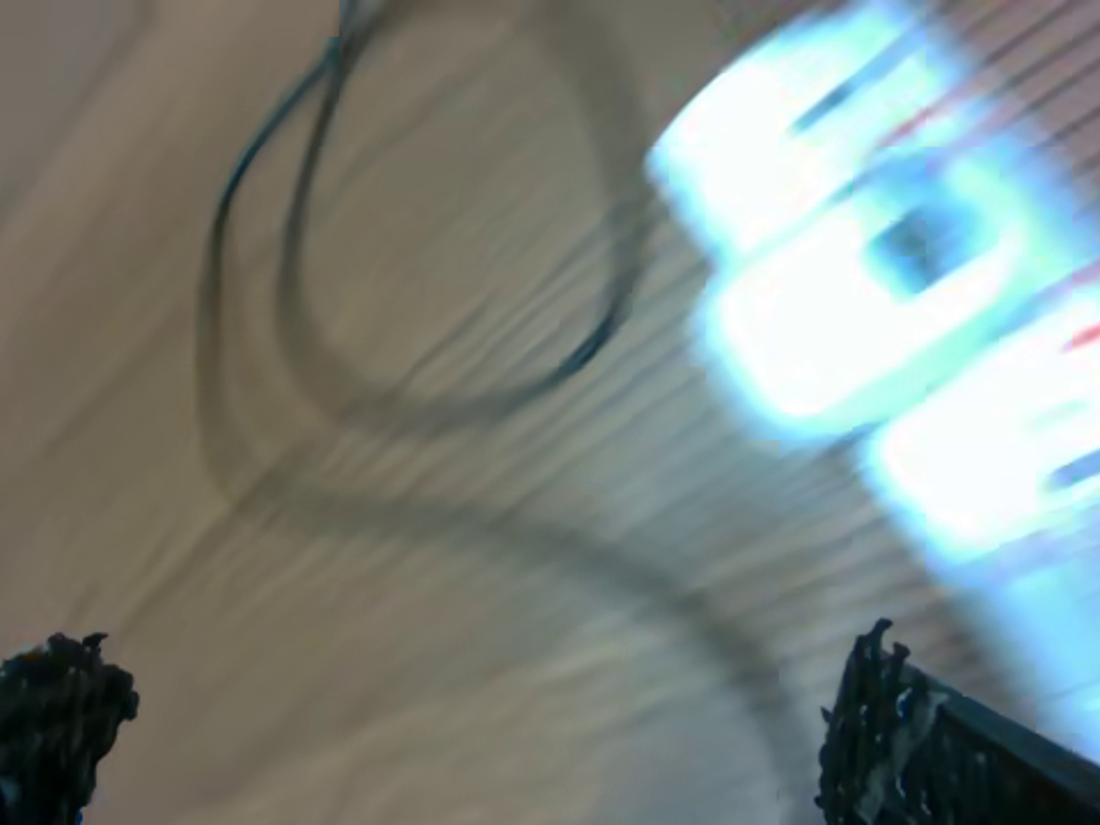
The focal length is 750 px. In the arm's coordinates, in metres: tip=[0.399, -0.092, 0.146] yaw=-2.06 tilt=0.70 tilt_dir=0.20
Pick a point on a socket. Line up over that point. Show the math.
Socket: at (945, 344)
Going straight down, the gripper lands at: (719, 565)
Gap right in the picture ≈ 0.060 m
Gap up in the picture ≈ 0.056 m
Picture right, in the arm's axes = (cos(yaw), sin(yaw)) = (cos(-2.06), sin(-2.06)) = (-0.470, -0.883)
Picture up, in the arm's axes = (-sin(yaw), cos(yaw)) = (0.883, -0.470)
Move = gap right × picture right + gap up × picture up = 0.060 × (-0.470, -0.883) + 0.056 × (0.883, -0.470) = (0.021, -0.079) m
Goal = tip + move = (0.399, -0.092) + (0.021, -0.079) = (0.420, -0.171) m
Length of the move = √(0.021² + (-0.079)²) = 0.082 m
Lined up to begin with (within 0.02 m)? 0.082 ≥ 0.02, so no
